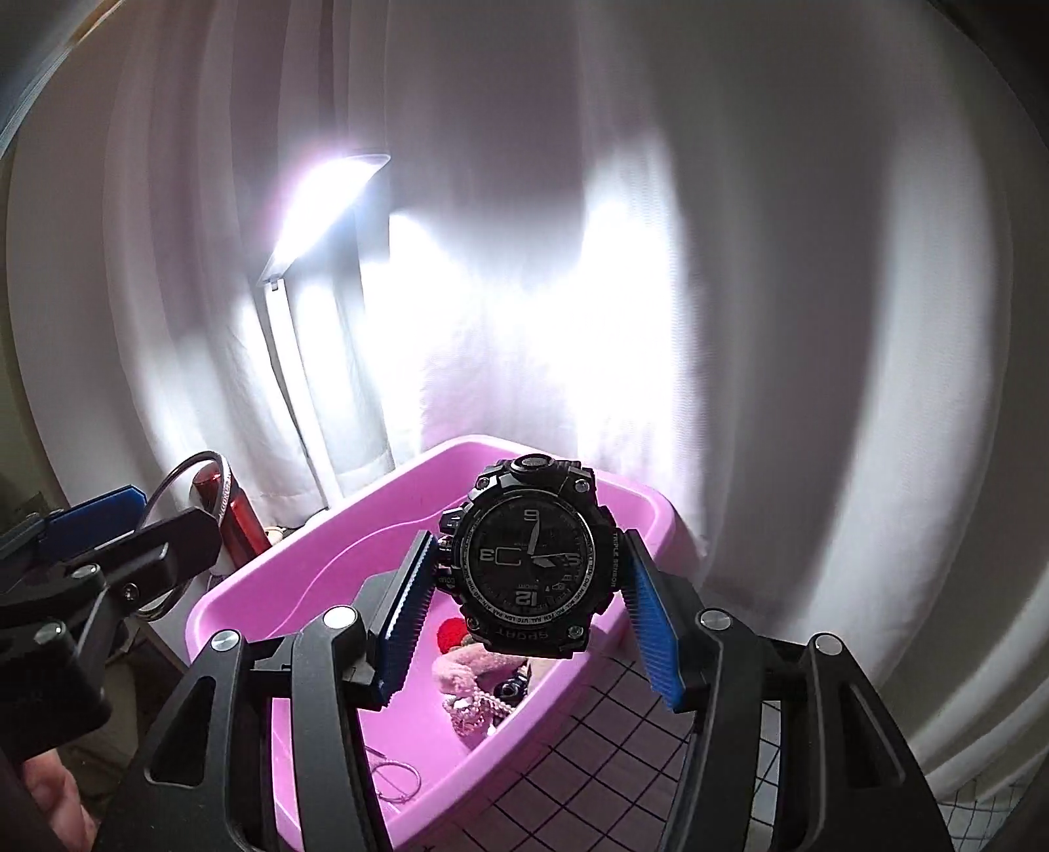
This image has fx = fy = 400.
breadth of the black watch - 51 millimeters.
the red pompom/the pink plastic tub closer to camera - The pink plastic tub.
